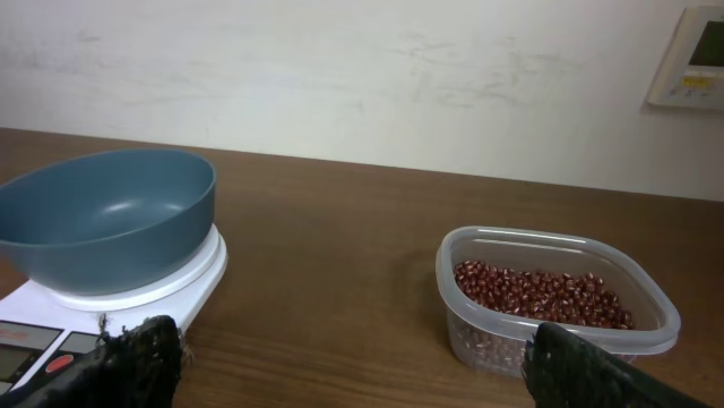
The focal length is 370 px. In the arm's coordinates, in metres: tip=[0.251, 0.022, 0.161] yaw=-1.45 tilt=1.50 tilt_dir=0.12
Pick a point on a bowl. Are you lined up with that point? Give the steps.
Bowl: pixel (106, 214)
Spot straight below the gripper: below the picture
Error right in the picture ~ -0.249 m
Error up in the picture ~ 0.247 m
Picture right, in the arm's axes = (cos(yaw), sin(yaw)) = (cos(-1.45), sin(-1.45)) = (0.121, -0.993)
Picture up, in the arm's axes = (-sin(yaw), cos(yaw)) = (0.993, 0.121)
Move = error right * picture right + error up * picture up = -0.249 * (0.121, -0.993) + 0.247 * (0.993, 0.121) = (0.215, 0.277) m
New position = tip + move = (0.251, 0.022) + (0.215, 0.277) = (0.466, 0.299) m
Distance to move = sqrt(0.215**2 + 0.277**2) = 0.351 m
Lined up (within 0.02 m)? 0.351 >= 0.02, so no
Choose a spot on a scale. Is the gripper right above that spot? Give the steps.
Scale: pixel (49, 319)
Spot straight below the gripper: below the picture
Error right in the picture ~ -0.234 m
Error up in the picture ~ 0.136 m
Picture right, in the arm's axes = (cos(yaw), sin(yaw)) = (cos(-1.45), sin(-1.45)) = (0.121, -0.993)
Picture up, in the arm's axes = (-sin(yaw), cos(yaw)) = (0.993, 0.121)
Move = error right * picture right + error up * picture up = -0.234 * (0.121, -0.993) + 0.136 * (0.993, 0.121) = (0.107, 0.249) m
New position = tip + move = (0.251, 0.022) + (0.107, 0.249) = (0.358, 0.271) m
Distance to move = sqrt(0.107**2 + 0.249**2) = 0.271 m
Lined up (within 0.02 m)? 0.271 >= 0.02, so no
